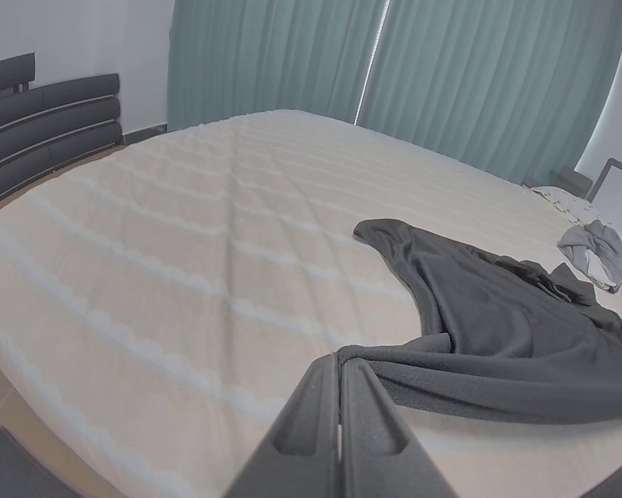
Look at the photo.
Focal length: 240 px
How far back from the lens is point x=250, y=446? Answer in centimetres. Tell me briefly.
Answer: 13.1 centimetres from the camera.
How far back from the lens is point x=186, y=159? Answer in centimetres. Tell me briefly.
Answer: 43.1 centimetres from the camera.
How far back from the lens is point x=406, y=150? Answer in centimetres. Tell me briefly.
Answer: 96.6 centimetres from the camera.
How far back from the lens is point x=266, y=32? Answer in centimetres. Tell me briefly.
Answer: 127.5 centimetres from the camera.
